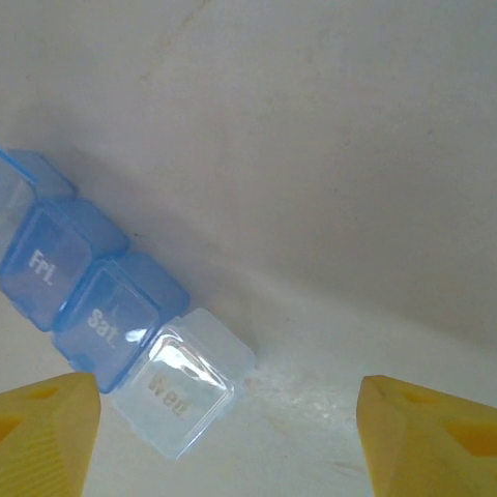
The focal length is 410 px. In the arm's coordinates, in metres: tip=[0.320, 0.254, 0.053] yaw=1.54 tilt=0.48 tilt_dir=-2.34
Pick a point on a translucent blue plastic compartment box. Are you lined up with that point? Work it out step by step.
Translucent blue plastic compartment box: at (126, 297)
Spot straight below the gripper: (271, 337)
Offset right in the picture ≈ -0.038 m
Offset up in the picture ≈ 0.015 m
Picture right, in the arm's axes = (cos(yaw), sin(yaw)) = (cos(1.54), sin(1.54)) = (0.031, 1.000)
Picture up, in the arm's axes = (-sin(yaw), cos(yaw)) = (-1.000, 0.031)
Move = offset right · picture right + offset up · picture up = -0.038 · (0.031, 1.000) + 0.015 · (-1.000, 0.031) = (-0.016, -0.038) m
New position = tip + move = (0.320, 0.254) + (-0.016, -0.038) = (0.304, 0.216) m
Length of the move = √((-0.016)² + (-0.038)²) = 0.041 m
Lined up (within 0.02 m)? 0.041 ≥ 0.02, so no
